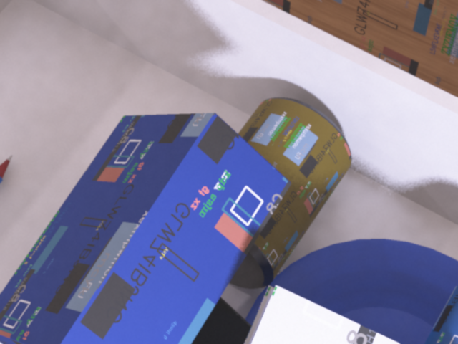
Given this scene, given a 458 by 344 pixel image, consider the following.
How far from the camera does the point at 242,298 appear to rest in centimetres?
81.7

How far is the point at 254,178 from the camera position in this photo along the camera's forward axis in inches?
27.31

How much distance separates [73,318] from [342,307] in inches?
8.99

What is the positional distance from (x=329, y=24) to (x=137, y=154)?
628 millimetres

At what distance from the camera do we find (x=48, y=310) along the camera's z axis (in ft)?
2.193

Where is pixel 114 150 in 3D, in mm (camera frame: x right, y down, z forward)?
(-69, -13, 745)

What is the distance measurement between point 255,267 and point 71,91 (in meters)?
0.217

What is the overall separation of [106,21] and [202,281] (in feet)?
0.967

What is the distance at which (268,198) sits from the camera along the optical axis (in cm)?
69.9

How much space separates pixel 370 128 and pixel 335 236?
79 millimetres

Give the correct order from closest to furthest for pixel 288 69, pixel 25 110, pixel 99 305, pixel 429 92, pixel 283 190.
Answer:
pixel 99 305 < pixel 283 190 < pixel 429 92 < pixel 288 69 < pixel 25 110

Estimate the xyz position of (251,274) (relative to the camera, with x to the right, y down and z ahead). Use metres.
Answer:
(0.014, 0.065, 0.786)

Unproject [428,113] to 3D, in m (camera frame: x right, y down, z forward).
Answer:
(0.124, -0.036, 0.771)

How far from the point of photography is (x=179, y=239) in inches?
26.33

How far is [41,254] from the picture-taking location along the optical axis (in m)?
0.723

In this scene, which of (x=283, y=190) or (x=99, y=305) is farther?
(x=283, y=190)

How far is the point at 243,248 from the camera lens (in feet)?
2.267

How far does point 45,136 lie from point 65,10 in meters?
0.107

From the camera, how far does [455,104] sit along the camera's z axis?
75.8cm

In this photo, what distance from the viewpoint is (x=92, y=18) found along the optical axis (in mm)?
914

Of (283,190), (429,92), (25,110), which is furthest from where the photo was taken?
(25,110)

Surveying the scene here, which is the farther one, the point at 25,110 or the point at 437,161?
the point at 25,110

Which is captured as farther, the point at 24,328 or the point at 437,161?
the point at 437,161
